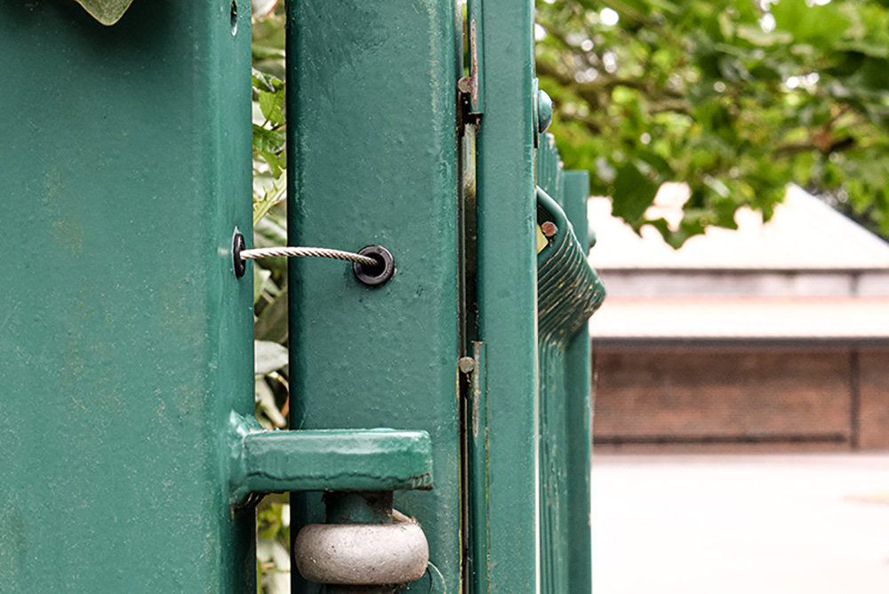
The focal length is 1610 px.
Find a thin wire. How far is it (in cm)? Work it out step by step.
Position in the image: (307, 254)
Edge pixels: (241, 251), (380, 263)
Size in the image = sqrt((380 - 241)**2 + (263 - 251)**2) = 140 px
Actual size ~ 6.9 cm
Depth = focal length * actual size / size in the image = 1610 * 6.9 / 140 = 79.3 cm
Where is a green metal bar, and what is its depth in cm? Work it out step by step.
Position in the image: (330, 461)
Edge pixels: (232, 464), (431, 459)
Size in the image = sqrt((431 - 232)**2 + (464 - 459)**2) = 199 px
Actual size ~ 9.6 cm
Depth = focal length * actual size / size in the image = 1610 * 9.6 / 199 = 77.7 cm
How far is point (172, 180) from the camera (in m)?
0.765
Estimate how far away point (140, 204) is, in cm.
76.5
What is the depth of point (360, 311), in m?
0.827
